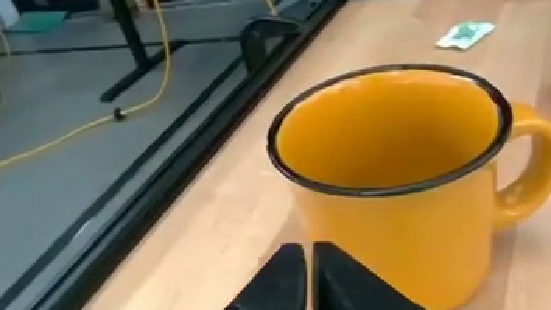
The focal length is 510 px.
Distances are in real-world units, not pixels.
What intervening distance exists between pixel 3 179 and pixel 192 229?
244.3 centimetres

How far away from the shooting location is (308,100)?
27.9cm

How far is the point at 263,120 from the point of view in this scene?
0.476 m

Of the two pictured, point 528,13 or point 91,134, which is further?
point 91,134

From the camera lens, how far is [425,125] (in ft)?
0.921

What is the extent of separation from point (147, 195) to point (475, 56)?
327 mm

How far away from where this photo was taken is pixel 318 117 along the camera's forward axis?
281 millimetres

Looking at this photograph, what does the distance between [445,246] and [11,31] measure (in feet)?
17.673

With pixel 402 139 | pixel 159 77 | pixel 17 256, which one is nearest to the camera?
pixel 402 139

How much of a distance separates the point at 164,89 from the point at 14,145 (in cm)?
88.0

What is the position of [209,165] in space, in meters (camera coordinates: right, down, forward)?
(-0.057, 0.010, 0.431)

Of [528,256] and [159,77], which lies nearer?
[528,256]

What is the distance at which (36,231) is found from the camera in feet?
6.577

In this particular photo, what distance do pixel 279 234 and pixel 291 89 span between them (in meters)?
0.212

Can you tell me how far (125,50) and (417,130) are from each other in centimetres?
363.0

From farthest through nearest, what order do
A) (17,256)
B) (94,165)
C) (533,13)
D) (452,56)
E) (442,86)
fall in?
(94,165) → (17,256) → (533,13) → (452,56) → (442,86)

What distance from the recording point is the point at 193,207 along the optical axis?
38.6 centimetres

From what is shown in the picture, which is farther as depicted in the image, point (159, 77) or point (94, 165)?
point (159, 77)

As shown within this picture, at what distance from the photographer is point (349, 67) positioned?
52.3 cm

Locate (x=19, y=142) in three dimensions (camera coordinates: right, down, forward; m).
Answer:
(-1.434, -0.069, 2.774)

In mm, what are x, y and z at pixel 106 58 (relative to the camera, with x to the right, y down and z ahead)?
(-1214, -689, 3613)

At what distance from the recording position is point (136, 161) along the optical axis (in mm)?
2284

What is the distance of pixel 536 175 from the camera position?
0.274 m
